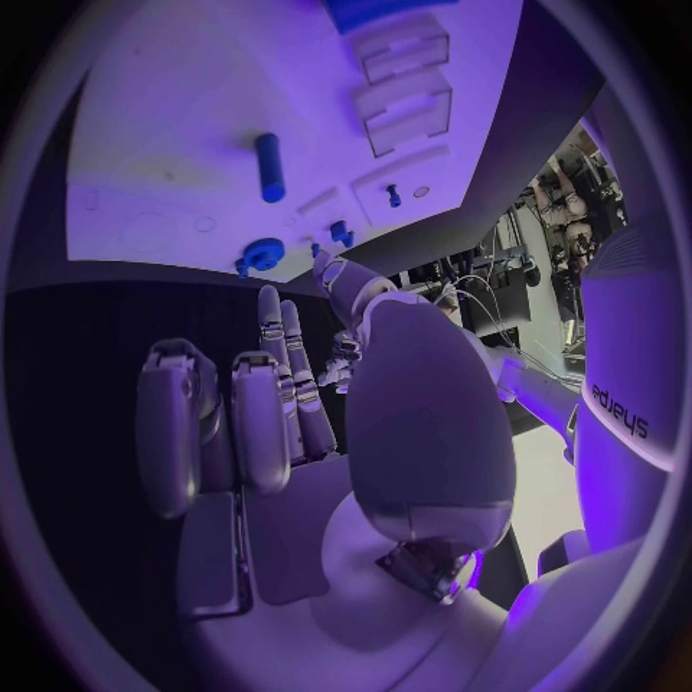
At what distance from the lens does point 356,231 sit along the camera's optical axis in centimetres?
28.2

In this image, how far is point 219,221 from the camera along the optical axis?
0.535ft

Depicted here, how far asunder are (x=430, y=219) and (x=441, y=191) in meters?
0.105

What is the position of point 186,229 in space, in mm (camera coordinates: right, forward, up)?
(-157, 149, 95)

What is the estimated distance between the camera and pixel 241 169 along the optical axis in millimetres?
119

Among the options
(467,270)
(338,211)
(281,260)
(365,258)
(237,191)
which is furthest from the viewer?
(467,270)

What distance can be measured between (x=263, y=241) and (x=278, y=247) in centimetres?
2.3

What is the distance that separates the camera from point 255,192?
0.149 m

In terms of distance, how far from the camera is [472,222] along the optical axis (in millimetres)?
362

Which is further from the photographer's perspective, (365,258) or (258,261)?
(365,258)

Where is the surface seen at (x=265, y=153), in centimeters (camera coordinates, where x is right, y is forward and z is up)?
(-4.7, 9.6, 9.8)

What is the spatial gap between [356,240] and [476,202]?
24.0cm

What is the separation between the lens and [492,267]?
1.133 meters

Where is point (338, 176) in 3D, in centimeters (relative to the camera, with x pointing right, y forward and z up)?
(-0.2, 16.6, 13.4)

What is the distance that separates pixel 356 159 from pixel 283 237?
0.432 feet

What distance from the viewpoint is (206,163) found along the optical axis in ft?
0.323

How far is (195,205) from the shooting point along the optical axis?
128 millimetres

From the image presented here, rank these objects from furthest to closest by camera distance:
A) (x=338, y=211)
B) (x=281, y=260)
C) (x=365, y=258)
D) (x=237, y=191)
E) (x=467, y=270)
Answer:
1. (x=467, y=270)
2. (x=365, y=258)
3. (x=281, y=260)
4. (x=338, y=211)
5. (x=237, y=191)

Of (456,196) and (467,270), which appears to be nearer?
(456,196)

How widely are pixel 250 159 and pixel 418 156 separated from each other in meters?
0.158

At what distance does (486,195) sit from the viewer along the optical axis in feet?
0.820

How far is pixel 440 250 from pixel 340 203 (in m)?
0.451

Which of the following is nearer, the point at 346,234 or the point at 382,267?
the point at 346,234
